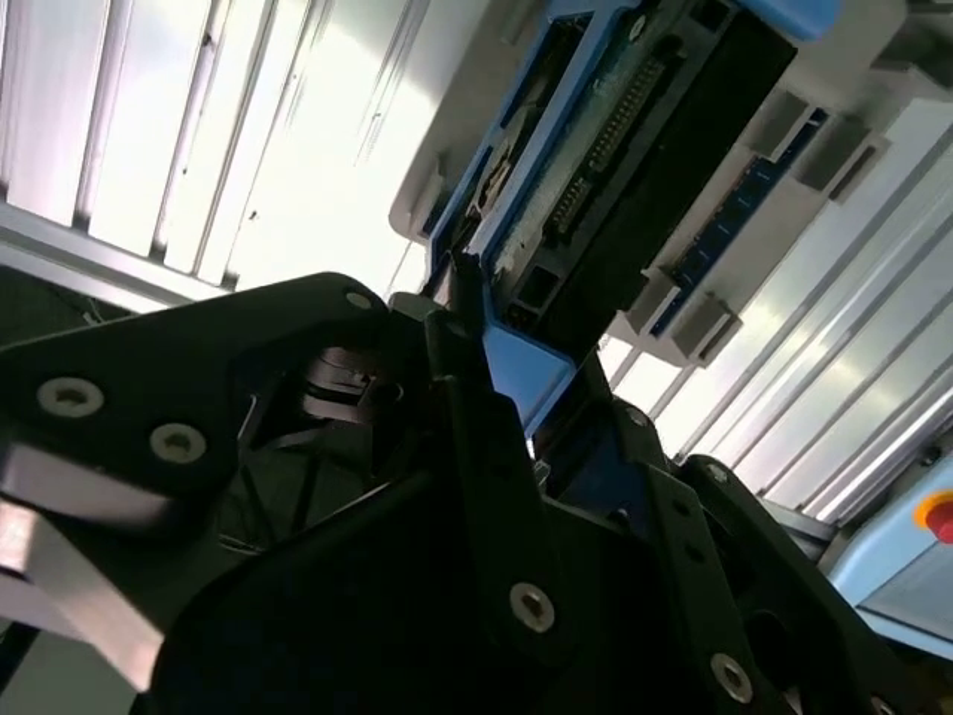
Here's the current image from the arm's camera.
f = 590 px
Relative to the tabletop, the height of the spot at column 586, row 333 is 21.4 centimeters.
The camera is 31.8 centimeters above the tabletop.
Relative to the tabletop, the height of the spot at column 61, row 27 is 0.0 centimeters.
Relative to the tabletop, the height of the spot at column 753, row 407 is 0.0 centimeters.
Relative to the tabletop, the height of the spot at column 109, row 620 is 27.9 centimeters.
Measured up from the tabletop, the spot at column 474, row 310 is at 20.6 centimeters.
